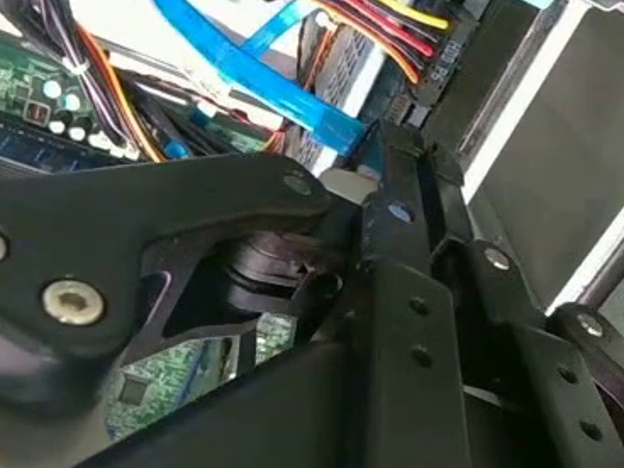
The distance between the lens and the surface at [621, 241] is 182mm.
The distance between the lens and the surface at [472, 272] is 117mm.
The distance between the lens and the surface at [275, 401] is 75mm.
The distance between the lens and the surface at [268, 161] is 112mm.
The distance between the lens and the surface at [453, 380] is 79mm.
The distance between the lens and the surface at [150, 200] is 90mm.
